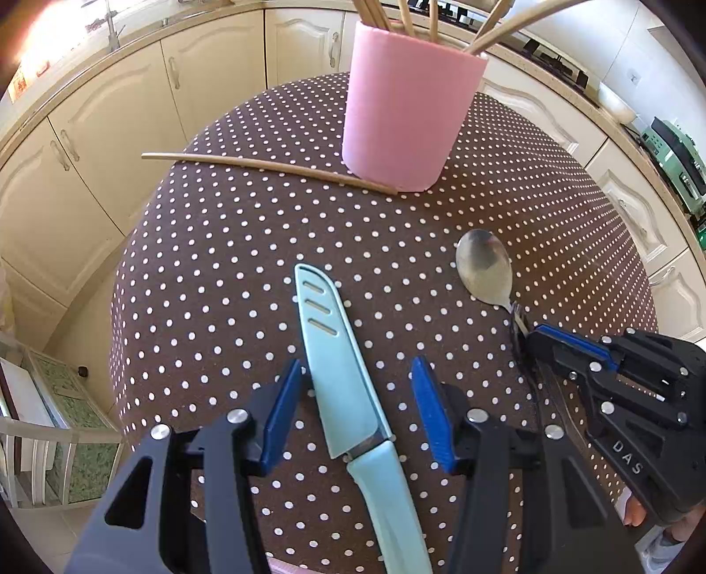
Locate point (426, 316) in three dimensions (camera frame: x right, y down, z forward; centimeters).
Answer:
(3.9, 1.2, 14.8)

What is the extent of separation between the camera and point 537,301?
0.534ft

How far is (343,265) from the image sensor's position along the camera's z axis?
155 millimetres

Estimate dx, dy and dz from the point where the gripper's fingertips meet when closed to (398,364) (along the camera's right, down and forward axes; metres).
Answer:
(0.022, 0.000, 0.005)

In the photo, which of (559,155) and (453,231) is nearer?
(453,231)

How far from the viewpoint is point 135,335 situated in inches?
4.73

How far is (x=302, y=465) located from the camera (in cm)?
10.8

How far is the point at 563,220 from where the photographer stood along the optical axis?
20.8 cm

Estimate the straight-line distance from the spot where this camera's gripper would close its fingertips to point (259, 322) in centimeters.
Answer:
5.4

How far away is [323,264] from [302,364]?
0.191 ft

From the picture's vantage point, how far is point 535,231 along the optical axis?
192mm

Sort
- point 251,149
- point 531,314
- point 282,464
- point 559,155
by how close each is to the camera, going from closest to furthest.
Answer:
1. point 282,464
2. point 531,314
3. point 251,149
4. point 559,155

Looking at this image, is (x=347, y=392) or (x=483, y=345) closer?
(x=347, y=392)

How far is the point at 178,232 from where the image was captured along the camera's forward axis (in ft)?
0.49

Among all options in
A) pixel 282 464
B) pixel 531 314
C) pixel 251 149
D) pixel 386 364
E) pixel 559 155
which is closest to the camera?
pixel 282 464

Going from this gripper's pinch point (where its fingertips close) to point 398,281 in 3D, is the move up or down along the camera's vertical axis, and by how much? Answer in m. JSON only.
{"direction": "up", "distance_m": 0.043}

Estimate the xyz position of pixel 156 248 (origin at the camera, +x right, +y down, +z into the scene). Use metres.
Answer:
(-0.132, -0.031, 0.144)

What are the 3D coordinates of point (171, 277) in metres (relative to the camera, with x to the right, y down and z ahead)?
(-0.112, -0.011, 0.138)

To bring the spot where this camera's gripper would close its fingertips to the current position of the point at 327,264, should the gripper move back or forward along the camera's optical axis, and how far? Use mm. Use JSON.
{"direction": "forward", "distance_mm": 24}

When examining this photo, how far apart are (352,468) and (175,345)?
111 millimetres

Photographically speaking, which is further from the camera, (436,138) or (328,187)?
(328,187)

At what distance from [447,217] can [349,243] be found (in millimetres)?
76

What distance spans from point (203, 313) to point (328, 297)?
71mm

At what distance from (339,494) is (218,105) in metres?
1.24

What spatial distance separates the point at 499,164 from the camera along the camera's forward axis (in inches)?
8.89

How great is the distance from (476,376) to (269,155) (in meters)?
0.21

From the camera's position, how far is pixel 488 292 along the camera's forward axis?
0.16m
